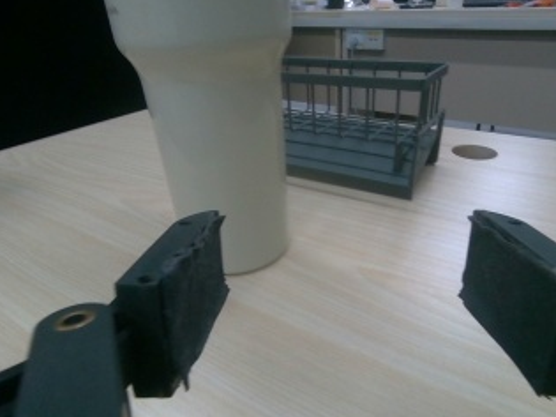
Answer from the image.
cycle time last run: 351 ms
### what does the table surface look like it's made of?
light wood or wood laminate

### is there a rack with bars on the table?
Yes, there's a dark grey one towards the back.

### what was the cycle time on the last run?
351 ms

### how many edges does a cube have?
A cube has 12 edges.

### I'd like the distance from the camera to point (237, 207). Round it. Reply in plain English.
Close to 25 centimetres.

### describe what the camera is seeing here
Two dark gripper fingers are open over a light wood-look table, with a tall cream tumbler by the left finger and a dark grey rack behind it.

